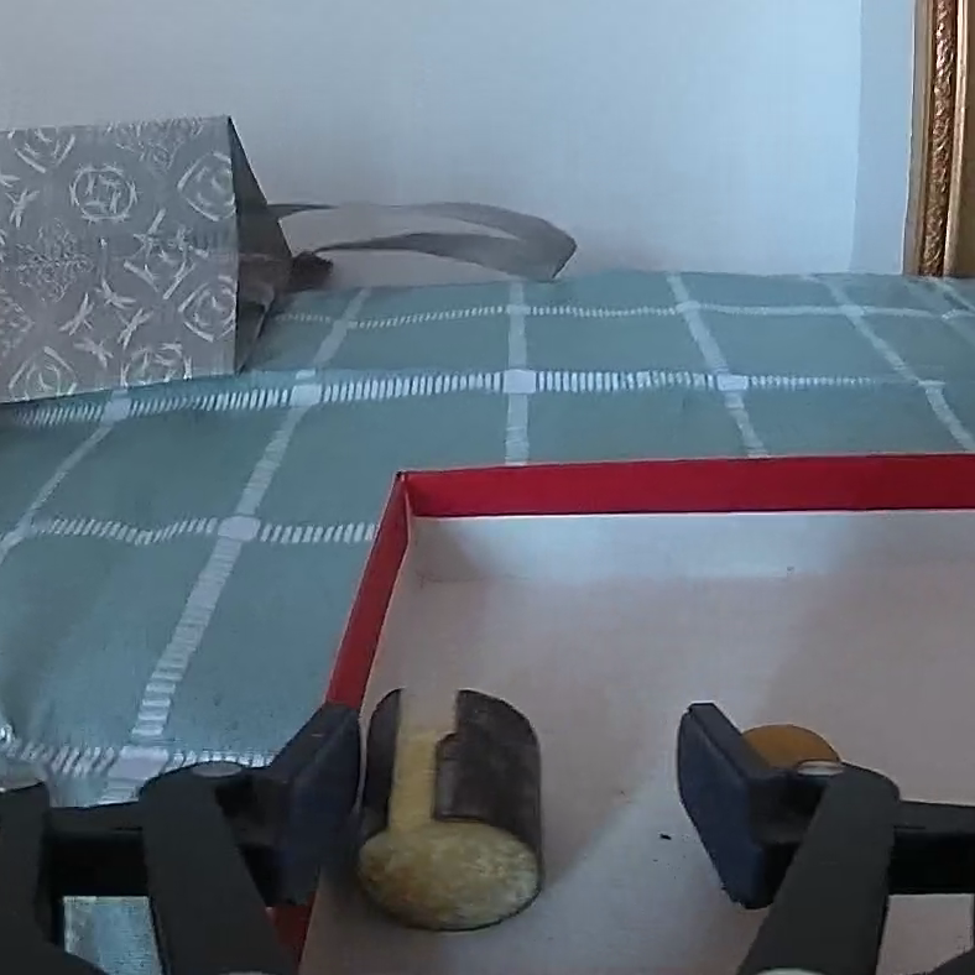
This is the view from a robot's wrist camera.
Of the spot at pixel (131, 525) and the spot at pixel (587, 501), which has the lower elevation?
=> the spot at pixel (131, 525)
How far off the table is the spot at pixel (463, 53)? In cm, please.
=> 12.6 centimeters
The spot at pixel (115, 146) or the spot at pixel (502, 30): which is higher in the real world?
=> the spot at pixel (502, 30)
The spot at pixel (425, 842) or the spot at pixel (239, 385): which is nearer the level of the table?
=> the spot at pixel (239, 385)
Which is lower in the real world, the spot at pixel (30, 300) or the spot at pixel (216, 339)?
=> the spot at pixel (216, 339)
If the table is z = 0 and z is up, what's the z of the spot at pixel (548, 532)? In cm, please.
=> 1.6 centimeters
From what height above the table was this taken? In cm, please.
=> 15.3 centimeters
